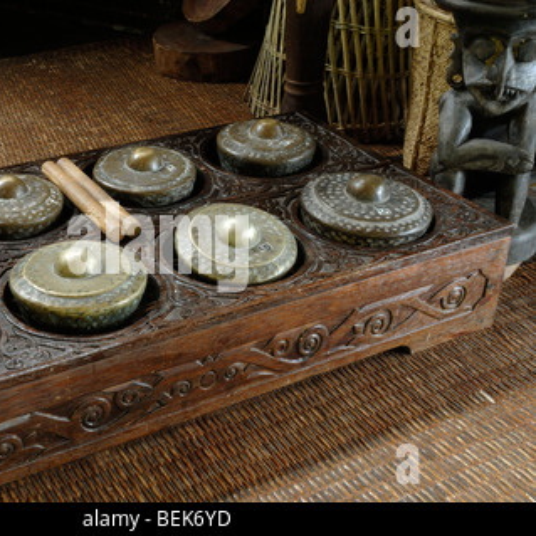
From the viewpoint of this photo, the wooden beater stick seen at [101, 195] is 179cm away.
